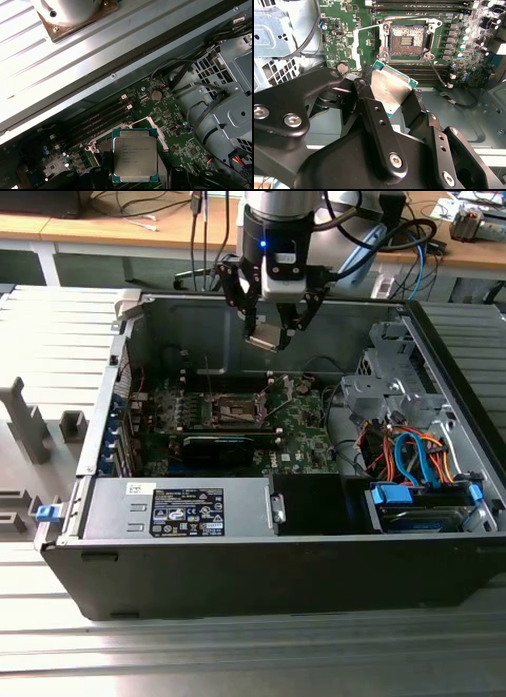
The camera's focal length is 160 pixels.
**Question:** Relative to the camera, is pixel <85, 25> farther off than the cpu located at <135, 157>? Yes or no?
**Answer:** Yes.

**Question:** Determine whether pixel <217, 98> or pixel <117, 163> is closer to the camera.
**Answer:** The nearer one is pixel <117, 163>.

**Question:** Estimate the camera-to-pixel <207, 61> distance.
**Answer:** About 0.255 m from the camera.

